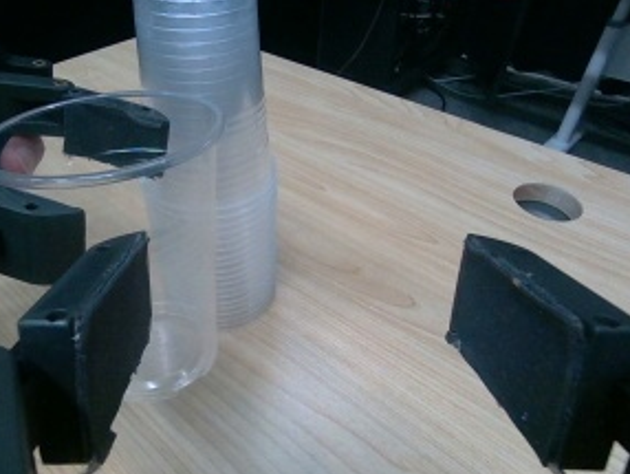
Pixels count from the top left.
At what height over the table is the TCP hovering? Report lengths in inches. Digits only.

5.9

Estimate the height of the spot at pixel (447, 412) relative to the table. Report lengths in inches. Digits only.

0.0

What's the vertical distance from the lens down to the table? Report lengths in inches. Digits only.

9.0

